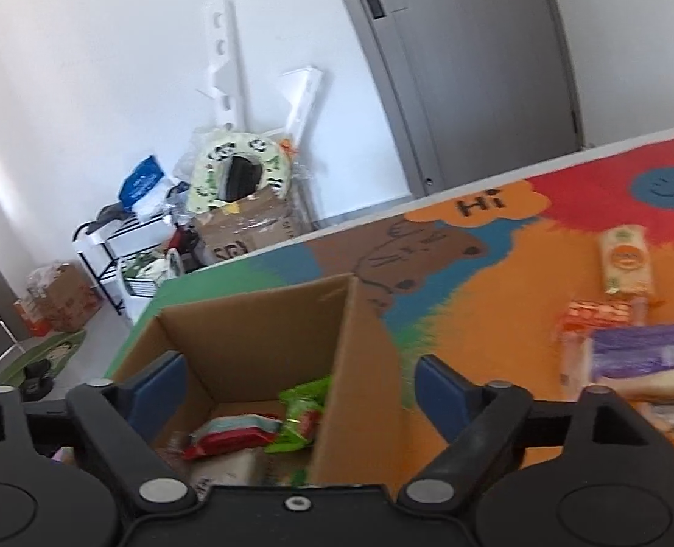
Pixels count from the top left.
Question: What's the depth to point (74, 301) in m? Tell me briefly.
Answer: Roughly 2.20 m.

Question: What's the depth to point (232, 221) in m? Tell me briefly.
Answer: Roughly 1.71 m.

Question: What's the depth to point (351, 28) in m? Tell me briefly.
Answer: Roughly 1.60 m.

Question: What's the depth to point (504, 140) in m? Tell me briefly.
Answer: Roughly 1.82 m.

Question: What's the depth to point (0, 91) in m? Tell me briefly.
Answer: Roughly 1.72 m.

Question: What's the depth to point (585, 414) in m? Tell me briefly.
Answer: Roughly 0.08 m.

Question: Is the gap between the camera and point (17, 207) smaller than 5 m? (Y/N)
Answer: Y

